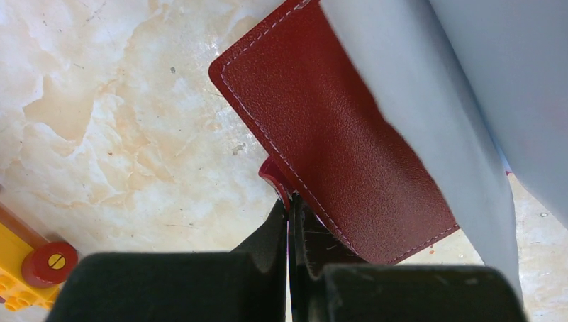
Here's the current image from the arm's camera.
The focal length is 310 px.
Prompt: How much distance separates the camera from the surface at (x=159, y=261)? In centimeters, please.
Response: approximately 3.4 cm

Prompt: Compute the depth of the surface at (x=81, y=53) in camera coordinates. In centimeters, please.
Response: approximately 13.6 cm

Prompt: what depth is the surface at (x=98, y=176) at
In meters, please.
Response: approximately 0.172 m

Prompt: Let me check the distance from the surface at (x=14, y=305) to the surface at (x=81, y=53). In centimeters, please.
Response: approximately 17.8 cm

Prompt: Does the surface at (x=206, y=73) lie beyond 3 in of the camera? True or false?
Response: true

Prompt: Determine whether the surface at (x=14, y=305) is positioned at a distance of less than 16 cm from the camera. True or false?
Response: false

